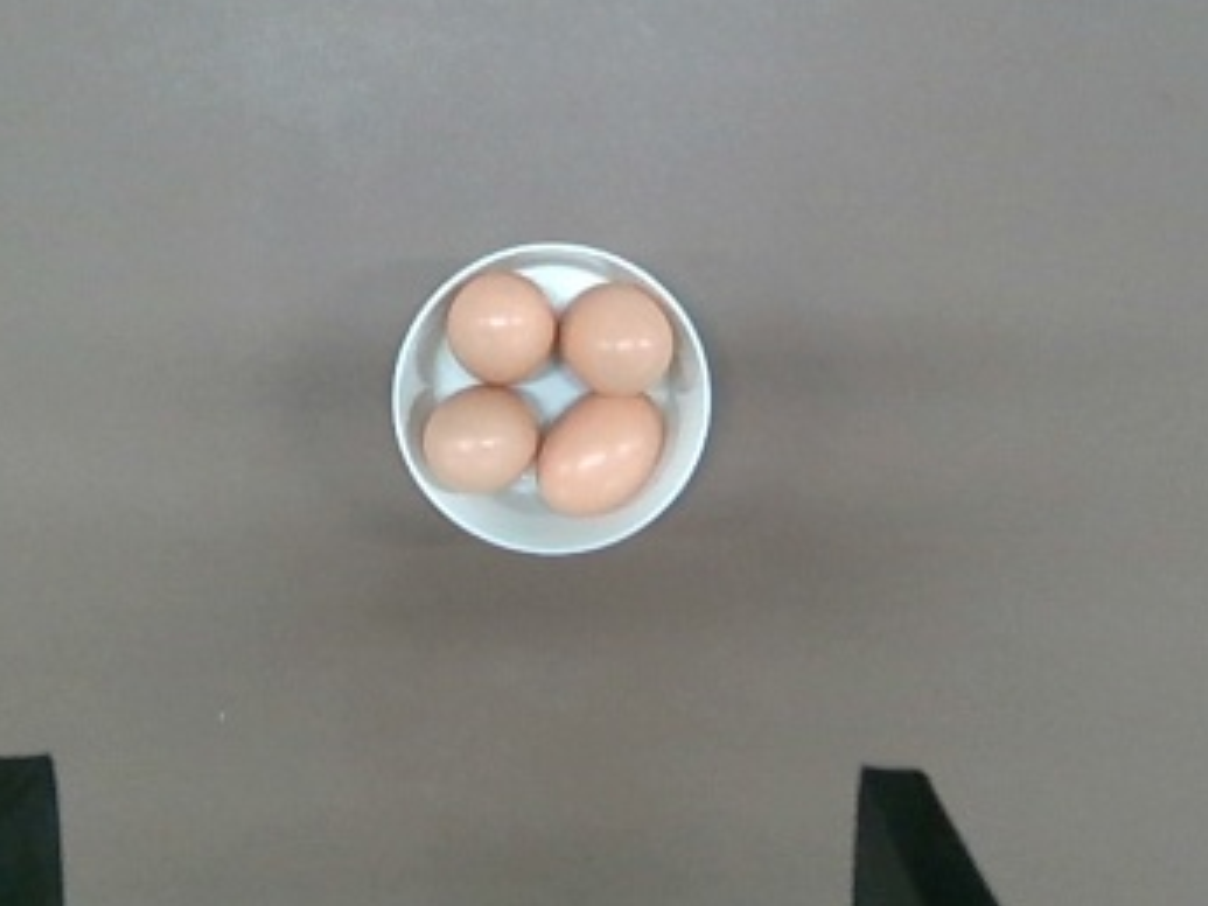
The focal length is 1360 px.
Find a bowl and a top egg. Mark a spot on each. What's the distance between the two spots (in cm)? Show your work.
Bowl: pixel (516, 515), depth ≈ 52.8 cm
Top egg: pixel (498, 316), depth ≈ 50.2 cm
Gap across the image ≈ 7.8 cm
Depth gap = 52.8 - 50.2 = 2.6 cm
Distance = √(gap across the image² + depth gap²) = √(7.8² + 2.6²) = 8.2 cm
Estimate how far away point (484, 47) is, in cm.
54.0
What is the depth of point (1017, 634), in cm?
57.7
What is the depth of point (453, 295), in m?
0.518
